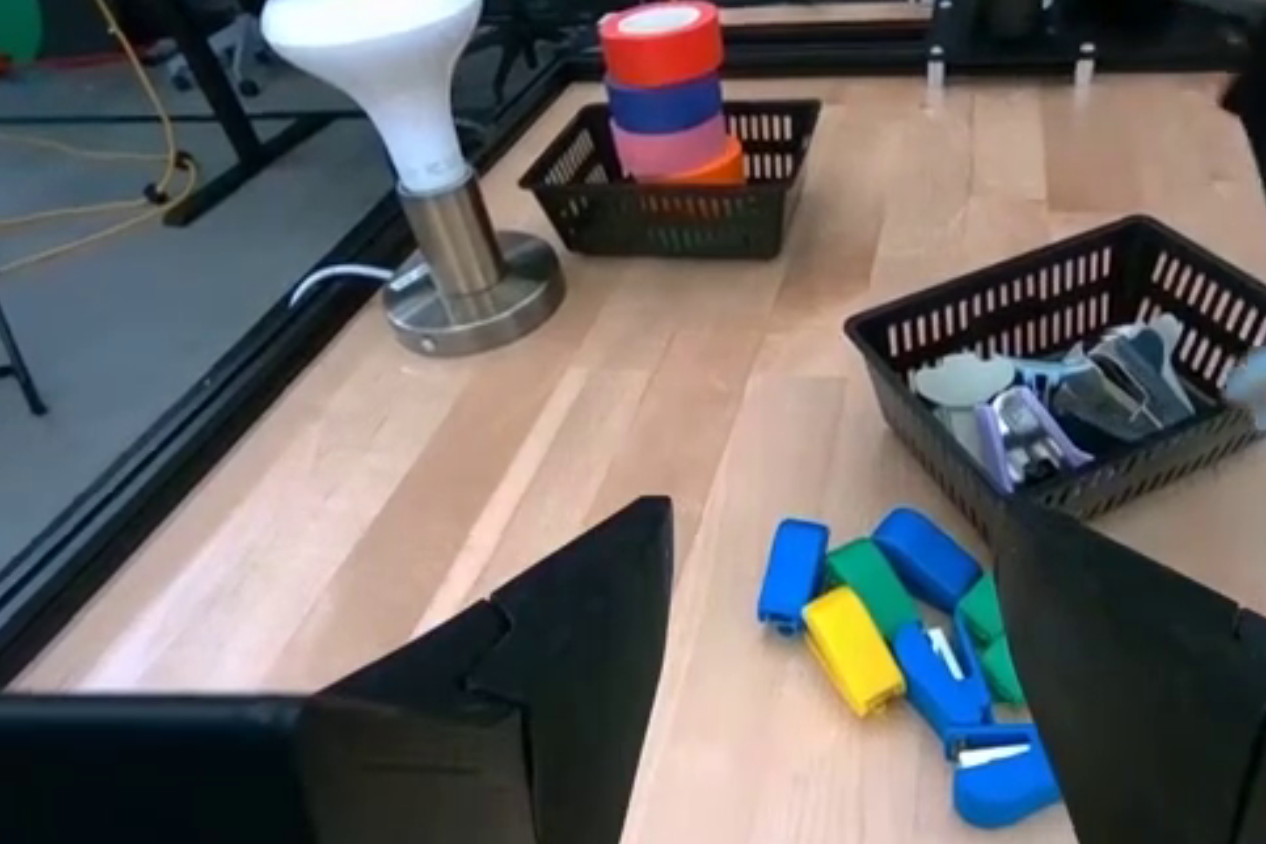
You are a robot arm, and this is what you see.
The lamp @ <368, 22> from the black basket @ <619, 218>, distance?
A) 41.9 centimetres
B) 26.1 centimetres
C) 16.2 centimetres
C) 16.2 centimetres
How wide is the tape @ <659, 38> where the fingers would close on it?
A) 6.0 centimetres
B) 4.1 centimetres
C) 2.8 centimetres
A) 6.0 centimetres
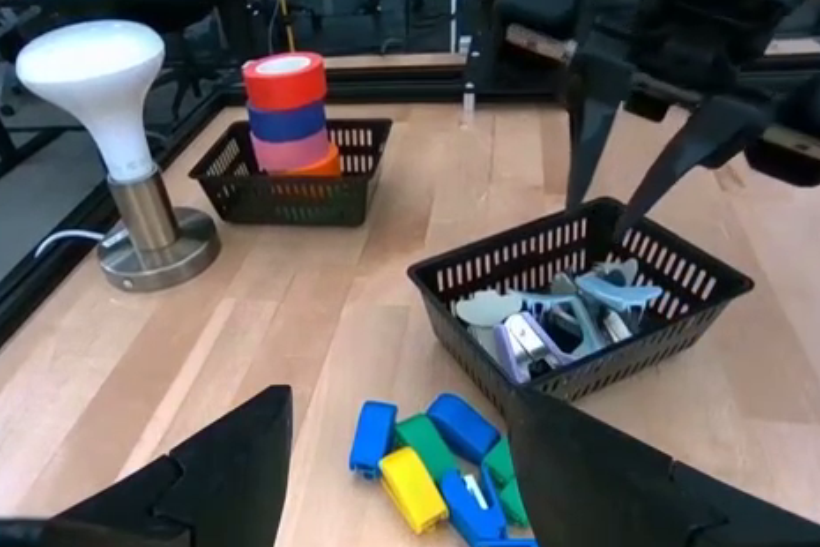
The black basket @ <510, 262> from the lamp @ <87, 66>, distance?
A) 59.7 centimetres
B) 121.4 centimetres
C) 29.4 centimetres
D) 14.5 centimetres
C) 29.4 centimetres
